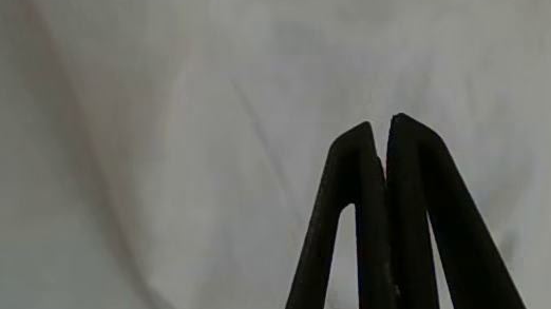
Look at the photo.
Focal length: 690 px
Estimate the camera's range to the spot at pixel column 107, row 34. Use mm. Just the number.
174

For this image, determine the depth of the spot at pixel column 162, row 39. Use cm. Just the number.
18.1

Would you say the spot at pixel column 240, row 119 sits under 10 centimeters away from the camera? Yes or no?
no

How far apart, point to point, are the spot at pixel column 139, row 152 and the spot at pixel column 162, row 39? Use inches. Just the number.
1.2

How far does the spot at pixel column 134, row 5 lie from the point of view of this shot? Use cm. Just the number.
17.7

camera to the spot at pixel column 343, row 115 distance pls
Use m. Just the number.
0.217

